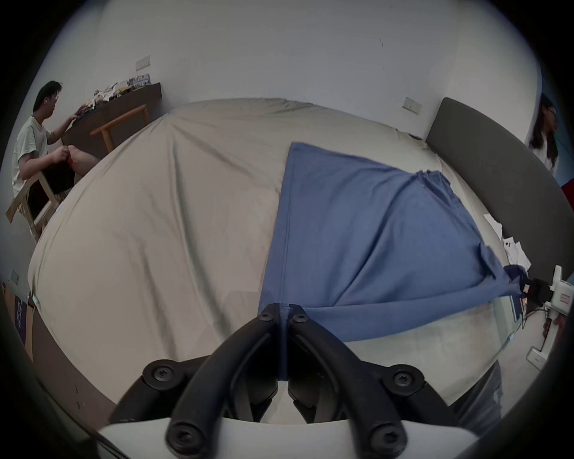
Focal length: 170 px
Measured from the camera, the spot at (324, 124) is 661 mm away.
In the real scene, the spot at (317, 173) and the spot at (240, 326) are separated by 319 mm, point to point.
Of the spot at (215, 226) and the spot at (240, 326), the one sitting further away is the spot at (215, 226).
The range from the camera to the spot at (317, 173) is 351 mm.
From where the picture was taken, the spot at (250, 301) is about 184 mm away.
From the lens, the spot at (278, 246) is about 226 mm away.
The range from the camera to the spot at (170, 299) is 167 mm.
